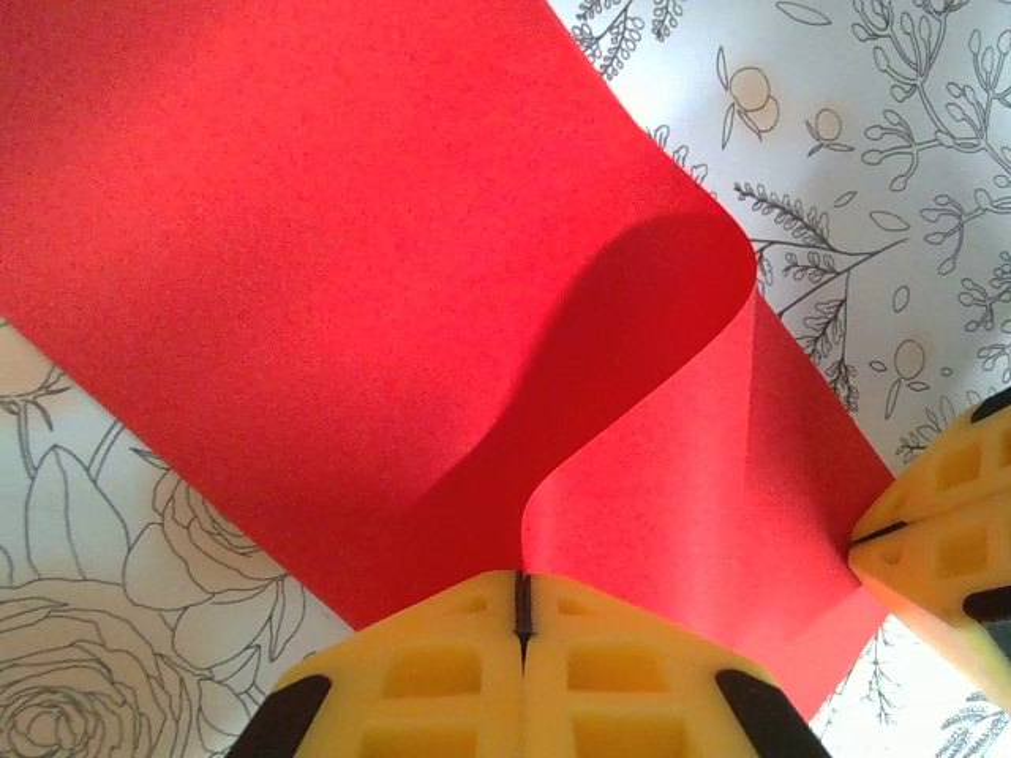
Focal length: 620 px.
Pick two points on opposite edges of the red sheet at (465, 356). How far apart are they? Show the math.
Real span ~ 13.3 cm
Opposite edges: (52, 356), (804, 356)
Span in the image = 804 - 52 = 752 px
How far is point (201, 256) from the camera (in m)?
0.091
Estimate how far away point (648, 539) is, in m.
0.113
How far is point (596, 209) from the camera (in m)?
0.112
